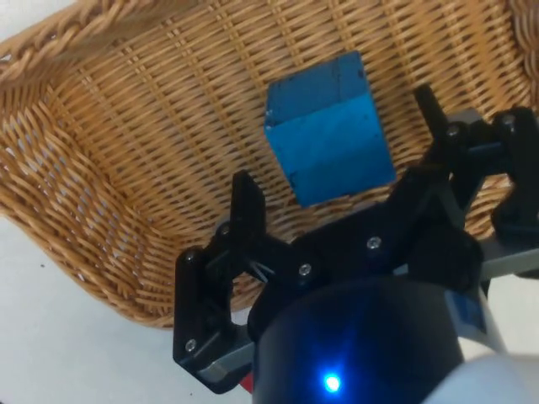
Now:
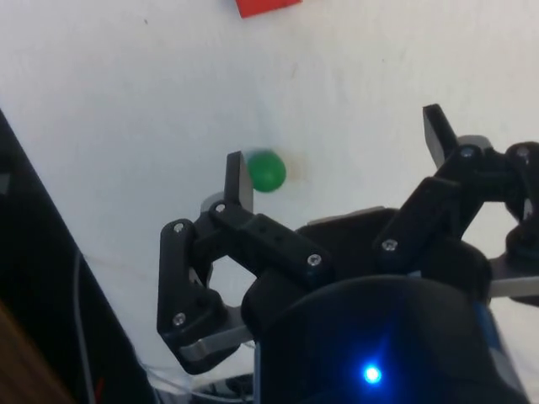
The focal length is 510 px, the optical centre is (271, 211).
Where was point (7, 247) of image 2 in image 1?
out of view
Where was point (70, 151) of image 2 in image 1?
out of view
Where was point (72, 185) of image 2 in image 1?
out of view
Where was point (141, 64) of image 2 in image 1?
out of view
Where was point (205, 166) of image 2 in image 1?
out of view
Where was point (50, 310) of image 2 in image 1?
out of view
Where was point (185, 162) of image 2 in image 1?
out of view
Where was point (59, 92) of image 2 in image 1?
out of view
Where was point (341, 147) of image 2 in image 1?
out of view
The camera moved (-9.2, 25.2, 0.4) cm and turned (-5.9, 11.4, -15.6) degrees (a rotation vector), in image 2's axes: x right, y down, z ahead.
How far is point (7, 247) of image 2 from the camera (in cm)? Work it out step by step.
Match in image 1: out of view, so can't triangulate
Depth ≈ 120.0 cm
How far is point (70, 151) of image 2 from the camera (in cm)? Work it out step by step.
Match in image 1: out of view, so can't triangulate
Depth ≈ 56.2 cm
